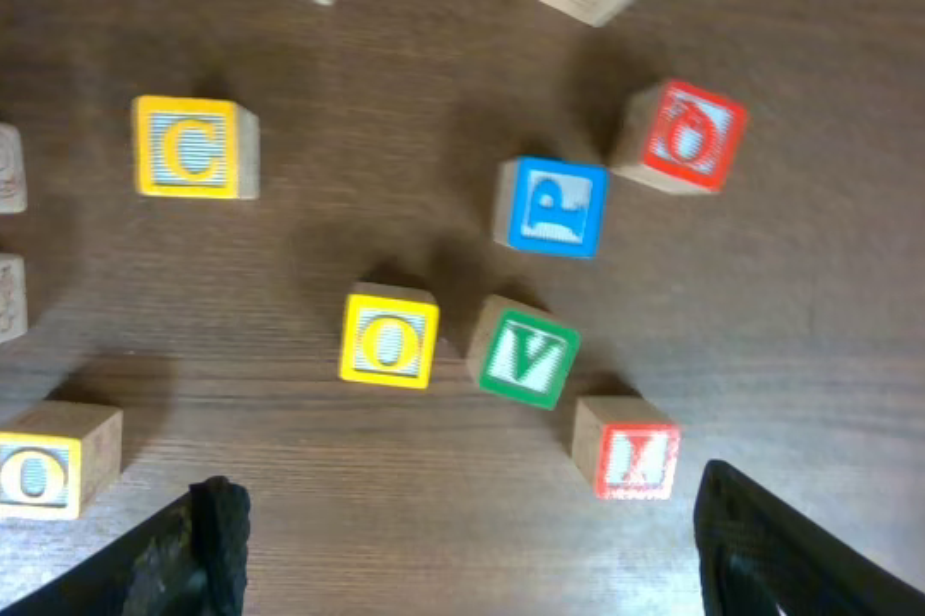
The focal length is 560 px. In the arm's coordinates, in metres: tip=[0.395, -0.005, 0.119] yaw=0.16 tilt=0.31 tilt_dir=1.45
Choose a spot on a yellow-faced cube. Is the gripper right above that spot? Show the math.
Yellow-faced cube: at (389, 339)
Where the gripper would land: (424, 362)
Offset right in the image ≈ -0.012 m
Offset up in the image ≈ 0.008 m
Image right, in the arm's axes = (cos(yaw), sin(yaw)) = (cos(0.16), sin(0.16)) = (0.987, 0.159)
Image up, in the arm's axes = (-sin(yaw), cos(yaw)) = (-0.159, 0.987)
Move = offset right * image right + offset up * image up = -0.012 * (0.987, 0.159) + 0.008 * (-0.159, 0.987) = (-0.013, 0.006) m
Target = tip + move = (0.395, -0.005) + (-0.013, 0.006) = (0.382, 0.001) m
Length of the move = sqrt((-0.013)^2 + 0.006^2) = 0.014 m
Lined up (within 0.02 m)? 0.014 < 0.02, so yes
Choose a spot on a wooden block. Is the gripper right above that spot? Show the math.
Wooden block: at (626, 447)
Where the gripper would land: (424, 362)
Offset right in the image ≈ 0.074 m
Offset up in the image ≈ -0.034 m
Image right, in the arm's axes = (cos(yaw), sin(yaw)) = (cos(0.16), sin(0.16)) = (0.987, 0.159)
Image up, in the arm's axes = (-sin(yaw), cos(yaw)) = (-0.159, 0.987)
Move = offset right * image right + offset up * image up = 0.074 * (0.987, 0.159) + (-0.034) * (-0.159, 0.987) = (0.078, -0.022) m
Target = tip + move = (0.395, -0.005) + (0.078, -0.022) = (0.473, -0.027) m
Length of the move = sqrt(0.078^2 + (-0.022)^2) = 0.081 m
Lined up (within 0.02 m)? 0.081 >= 0.02, so no
